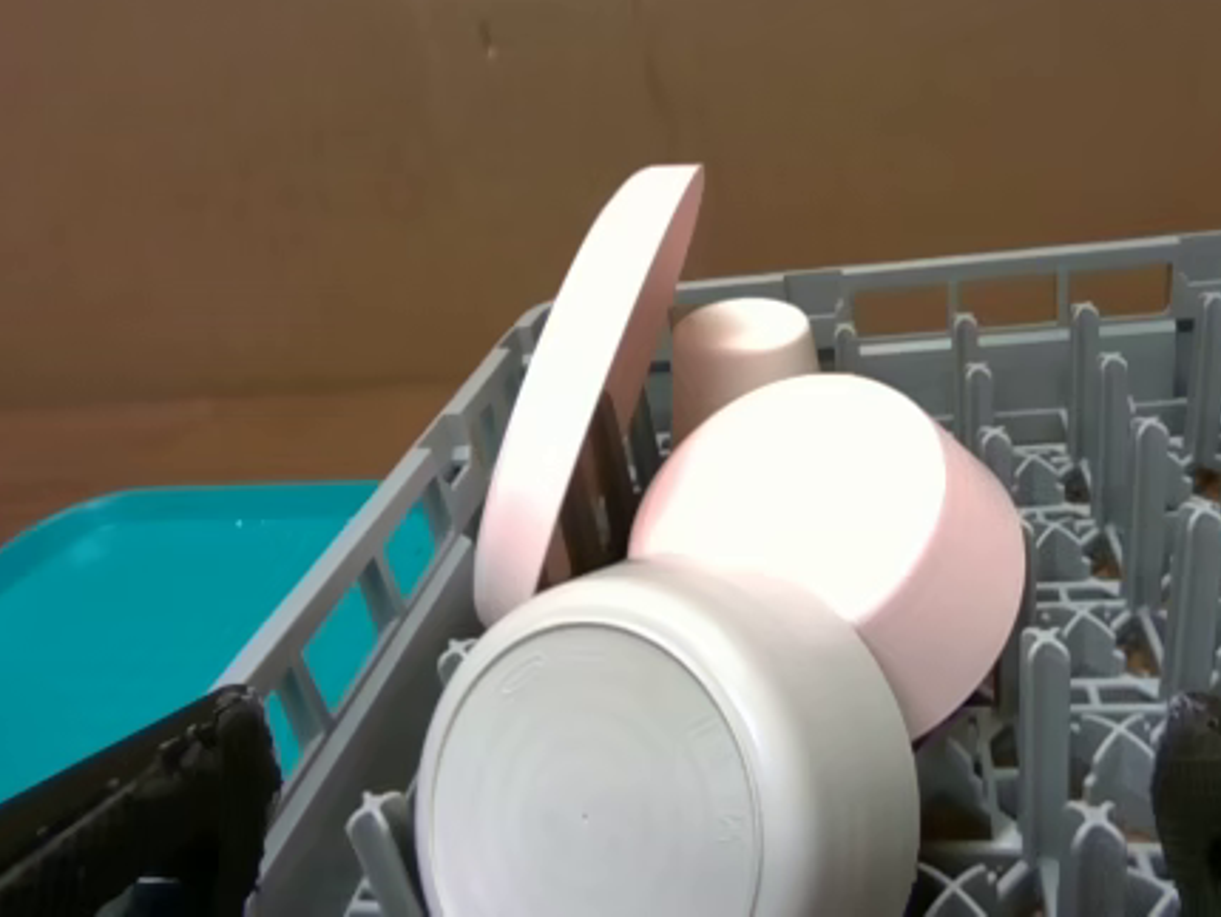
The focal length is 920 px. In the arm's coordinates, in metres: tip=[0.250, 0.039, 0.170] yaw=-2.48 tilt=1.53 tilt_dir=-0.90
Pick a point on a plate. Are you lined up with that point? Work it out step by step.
Plate: pixel (577, 379)
Where the gripper would land if lowered vertically: below the picture
Error right in the picture ≈ -0.043 m
Error up in the picture ≈ 0.163 m
Picture right, in the arm's axes = (cos(yaw), sin(yaw)) = (cos(-2.48), sin(-2.48)) = (-0.789, -0.614)
Picture up, in the arm's axes = (-sin(yaw), cos(yaw)) = (0.614, -0.789)
Move = error right × picture right + error up × picture up = -0.043 × (-0.789, -0.614) + 0.163 × (0.614, -0.789) = (0.134, -0.102) m
Target = tip + move = (0.250, 0.039) + (0.134, -0.102) = (0.384, -0.063) m
Length of the move = √(0.134² + (-0.102)²) = 0.168 m
Lined up (within 0.02 m)? 0.168 ≥ 0.02, so no
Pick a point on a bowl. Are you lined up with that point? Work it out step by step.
Bowl: pixel (663, 748)
Where the gripper would land if lowered vertically: below the picture
Error right in the picture ≈ -0.020 m
Error up in the picture ≈ 0.064 m
Picture right, in the arm's axes = (cos(yaw), sin(yaw)) = (cos(-2.48), sin(-2.48)) = (-0.789, -0.614)
Picture up, in the arm's axes = (-sin(yaw), cos(yaw)) = (0.614, -0.789)
Move = error right × picture right + error up × picture up = -0.020 × (-0.789, -0.614) + 0.064 × (0.614, -0.789) = (0.055, -0.038) m
Target = tip + move = (0.250, 0.039) + (0.055, -0.038) = (0.305, 0.001) m
Length of the move = √(0.055² + (-0.038)²) = 0.067 m
Lined up (within 0.02 m)? 0.067 ≥ 0.02, so no
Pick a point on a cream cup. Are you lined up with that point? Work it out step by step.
Cream cup: pixel (748, 350)
Where the gripper would land if lowered vertically: below the picture
Error right in the picture ≈ 0.002 m
Error up in the picture ≈ 0.260 m
Picture right, in the arm's axes = (cos(yaw), sin(yaw)) = (cos(-2.48), sin(-2.48)) = (-0.789, -0.614)
Picture up, in the arm's axes = (-sin(yaw), cos(yaw)) = (0.614, -0.789)
Move = error right × picture right + error up × picture up = 0.002 × (-0.789, -0.614) + 0.260 × (0.614, -0.789) = (0.158, -0.206) m
Target = tip + move = (0.250, 0.039) + (0.158, -0.206) = (0.408, -0.167) m
Length of the move = √(0.158² + (-0.206)²) = 0.260 m
Lined up (within 0.02 m)? 0.260 ≥ 0.02, so no
